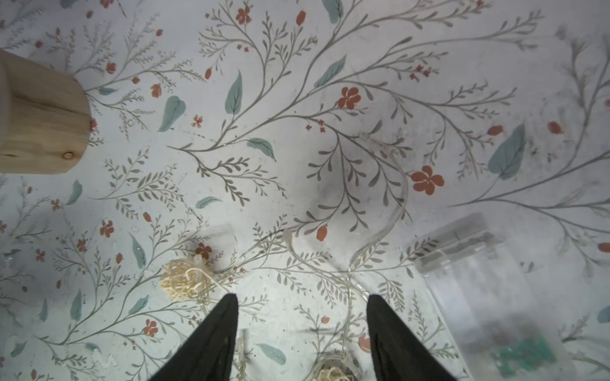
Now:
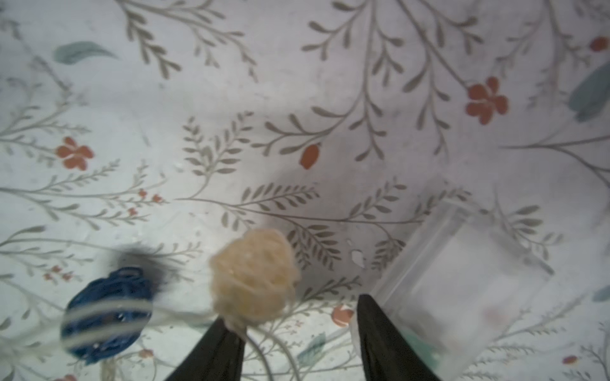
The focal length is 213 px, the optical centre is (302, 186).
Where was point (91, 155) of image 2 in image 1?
[211, 250]
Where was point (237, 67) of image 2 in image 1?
[275, 193]
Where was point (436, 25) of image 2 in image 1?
[379, 148]
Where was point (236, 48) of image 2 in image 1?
[274, 184]
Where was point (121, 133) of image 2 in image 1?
[224, 237]
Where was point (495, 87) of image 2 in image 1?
[429, 171]
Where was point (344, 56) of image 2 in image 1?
[330, 175]
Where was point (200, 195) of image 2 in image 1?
[264, 265]
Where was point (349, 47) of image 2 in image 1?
[332, 170]
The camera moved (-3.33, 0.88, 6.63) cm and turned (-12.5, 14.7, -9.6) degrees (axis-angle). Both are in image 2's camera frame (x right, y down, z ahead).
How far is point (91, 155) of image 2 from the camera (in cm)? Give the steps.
In image 1: (211, 250)
Lens distortion: small
Without the rotation = (211, 250) rotated by (12.5, -14.7, 9.6) degrees = (135, 185)
Shift in x = 135 - 91 = 44 px
Pixels from centre = 135 - 302 = -167 px
Depth = (focal length · move right - pixels from centre · move ahead) / shift = (213 · (-3.33) - (-167) · 6.63) / 44 = (-709.29 - (-1107.21)) / 44 = 397.92 / 44 = 9.0 cm
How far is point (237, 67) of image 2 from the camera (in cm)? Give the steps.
In image 1: (275, 193)
Lens distortion: small, but non-square pixels can throw off triangulation
Estimated depth ≈ 8.8 cm
